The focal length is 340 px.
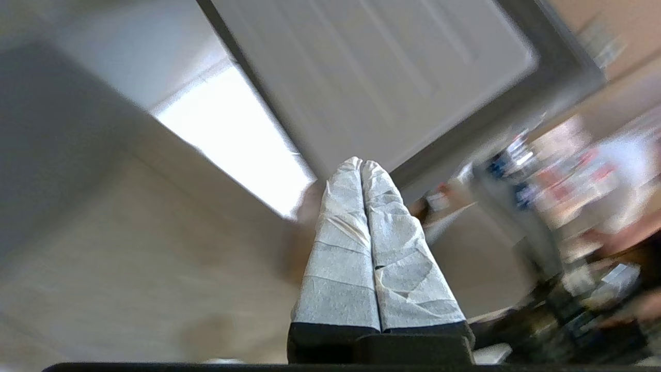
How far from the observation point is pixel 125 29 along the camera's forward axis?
1.529 ft

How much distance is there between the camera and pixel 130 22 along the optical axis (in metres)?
0.457
